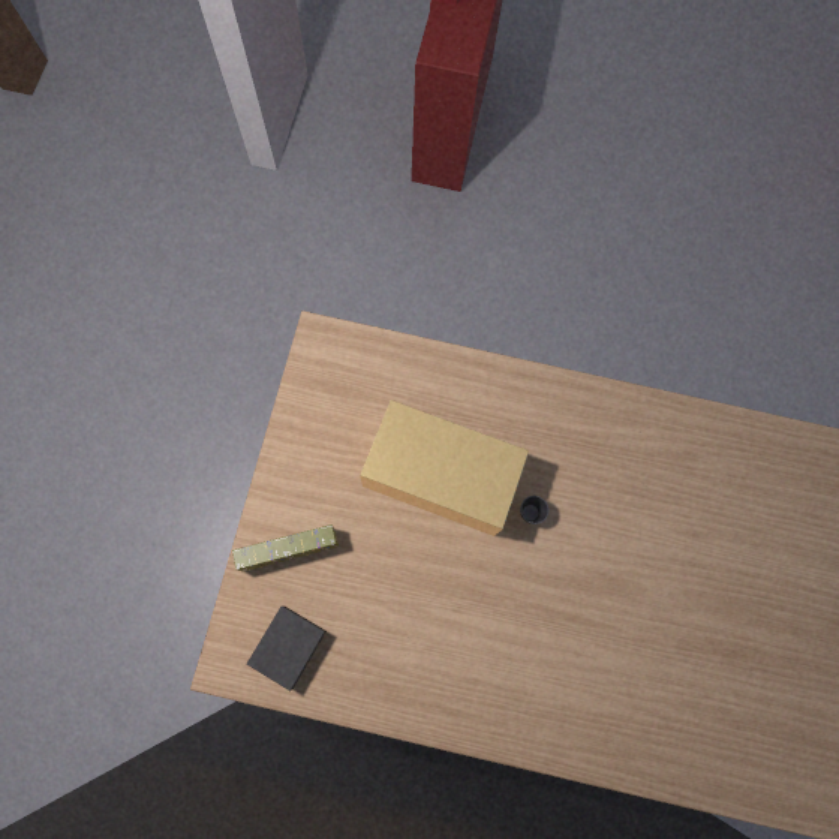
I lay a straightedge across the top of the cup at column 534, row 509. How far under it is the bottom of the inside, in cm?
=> 3.7
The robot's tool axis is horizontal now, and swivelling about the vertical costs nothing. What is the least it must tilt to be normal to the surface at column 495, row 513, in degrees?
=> 90
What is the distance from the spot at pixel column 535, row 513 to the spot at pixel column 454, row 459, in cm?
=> 19.4
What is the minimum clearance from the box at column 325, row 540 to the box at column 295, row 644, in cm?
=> 7.2
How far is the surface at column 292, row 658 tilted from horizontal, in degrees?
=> 0
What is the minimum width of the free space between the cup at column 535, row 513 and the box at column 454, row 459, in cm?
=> 2.3
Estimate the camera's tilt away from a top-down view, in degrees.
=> 16
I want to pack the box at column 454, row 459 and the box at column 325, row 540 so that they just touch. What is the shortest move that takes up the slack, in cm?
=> 8.7
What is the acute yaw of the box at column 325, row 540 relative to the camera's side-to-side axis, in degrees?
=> 15
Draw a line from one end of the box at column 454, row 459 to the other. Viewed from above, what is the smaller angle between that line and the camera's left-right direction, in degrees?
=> 20
